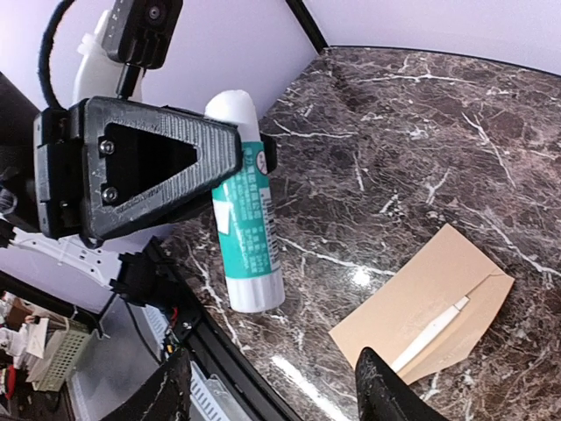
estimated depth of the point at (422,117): 0.471 m.
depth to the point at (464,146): 0.399 m.
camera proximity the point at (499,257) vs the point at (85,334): The point at (499,257).
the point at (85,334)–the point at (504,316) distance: 0.894 m.
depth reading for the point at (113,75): 0.140 m.
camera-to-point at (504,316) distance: 0.264 m.
